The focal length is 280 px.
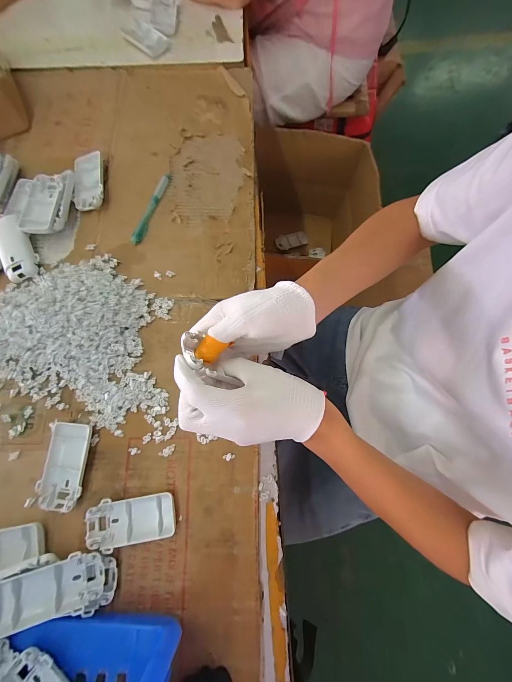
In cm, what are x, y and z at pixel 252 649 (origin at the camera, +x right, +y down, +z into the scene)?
(-0.4, 32.1, 27.5)

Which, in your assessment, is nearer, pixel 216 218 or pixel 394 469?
pixel 394 469

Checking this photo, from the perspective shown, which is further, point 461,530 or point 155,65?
point 155,65

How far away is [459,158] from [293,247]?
1.075 meters

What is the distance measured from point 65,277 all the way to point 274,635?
1.637ft

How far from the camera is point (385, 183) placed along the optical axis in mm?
1306

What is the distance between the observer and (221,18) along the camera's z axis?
0.530 metres

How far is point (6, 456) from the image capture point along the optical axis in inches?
12.94

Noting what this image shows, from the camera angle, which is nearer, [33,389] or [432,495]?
[432,495]

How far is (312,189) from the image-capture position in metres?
0.787

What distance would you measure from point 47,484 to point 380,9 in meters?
1.010

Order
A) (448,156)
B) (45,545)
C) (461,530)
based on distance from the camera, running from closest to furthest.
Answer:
(461,530) → (45,545) → (448,156)

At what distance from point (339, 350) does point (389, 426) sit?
158mm

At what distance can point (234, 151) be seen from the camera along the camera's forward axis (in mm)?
468

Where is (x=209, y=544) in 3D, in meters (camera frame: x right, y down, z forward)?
(-0.052, 0.233, 0.308)

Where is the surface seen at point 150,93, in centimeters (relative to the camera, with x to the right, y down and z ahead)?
(-17.8, -41.8, 49.2)

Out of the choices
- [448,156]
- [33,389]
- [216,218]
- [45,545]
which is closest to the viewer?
[45,545]

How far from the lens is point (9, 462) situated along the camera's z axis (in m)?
0.327

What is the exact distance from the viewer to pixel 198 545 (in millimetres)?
307

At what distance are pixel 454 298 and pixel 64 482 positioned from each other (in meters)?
0.510

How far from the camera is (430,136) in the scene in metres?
1.322

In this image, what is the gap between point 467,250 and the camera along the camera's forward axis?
0.302 meters

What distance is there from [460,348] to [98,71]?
2.355 feet
